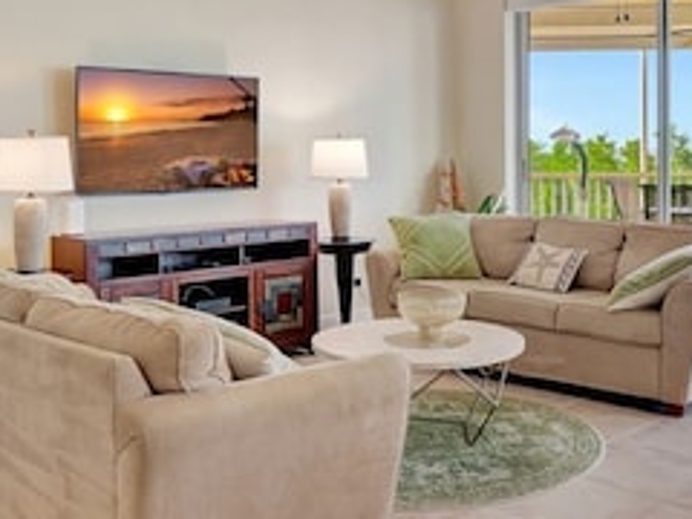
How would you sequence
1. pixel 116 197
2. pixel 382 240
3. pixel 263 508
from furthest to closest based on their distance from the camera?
pixel 382 240, pixel 116 197, pixel 263 508

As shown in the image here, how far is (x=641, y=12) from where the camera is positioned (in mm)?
7419

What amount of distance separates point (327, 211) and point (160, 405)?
4266 millimetres

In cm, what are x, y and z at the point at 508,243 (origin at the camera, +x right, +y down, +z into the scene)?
(103, -11, 559)

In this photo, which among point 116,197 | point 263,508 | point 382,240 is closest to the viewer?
point 263,508

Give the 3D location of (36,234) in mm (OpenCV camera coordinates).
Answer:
(-1593, -142, 4683)

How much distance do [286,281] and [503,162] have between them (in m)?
2.34

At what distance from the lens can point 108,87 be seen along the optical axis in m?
5.22

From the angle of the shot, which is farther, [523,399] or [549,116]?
[549,116]

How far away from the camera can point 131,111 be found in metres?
5.34

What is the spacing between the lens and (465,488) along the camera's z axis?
136 inches

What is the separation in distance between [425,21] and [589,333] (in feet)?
11.6

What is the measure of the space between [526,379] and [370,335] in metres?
1.33

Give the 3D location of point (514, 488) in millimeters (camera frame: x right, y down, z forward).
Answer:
(641, 850, 3438)

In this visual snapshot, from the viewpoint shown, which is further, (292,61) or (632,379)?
(292,61)

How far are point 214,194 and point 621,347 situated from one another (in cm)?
278

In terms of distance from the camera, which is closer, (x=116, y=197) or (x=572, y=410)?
(x=572, y=410)

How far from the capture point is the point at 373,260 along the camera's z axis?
5546 millimetres

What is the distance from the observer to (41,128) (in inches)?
201

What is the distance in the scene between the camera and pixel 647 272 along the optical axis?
438cm

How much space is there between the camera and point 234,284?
5535 millimetres

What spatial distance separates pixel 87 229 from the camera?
17.2ft

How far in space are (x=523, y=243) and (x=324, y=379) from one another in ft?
10.5
